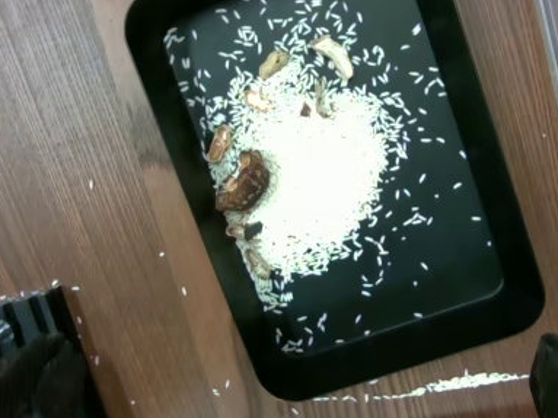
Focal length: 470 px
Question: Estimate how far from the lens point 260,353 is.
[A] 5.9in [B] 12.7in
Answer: B

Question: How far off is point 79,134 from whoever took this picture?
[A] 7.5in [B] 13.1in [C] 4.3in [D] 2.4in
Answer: B

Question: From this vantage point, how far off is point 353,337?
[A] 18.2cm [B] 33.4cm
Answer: B

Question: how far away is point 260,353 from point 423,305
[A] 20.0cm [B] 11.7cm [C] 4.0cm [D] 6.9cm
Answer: B

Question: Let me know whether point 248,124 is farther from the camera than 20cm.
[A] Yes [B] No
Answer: A

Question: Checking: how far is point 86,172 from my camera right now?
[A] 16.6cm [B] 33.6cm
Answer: B

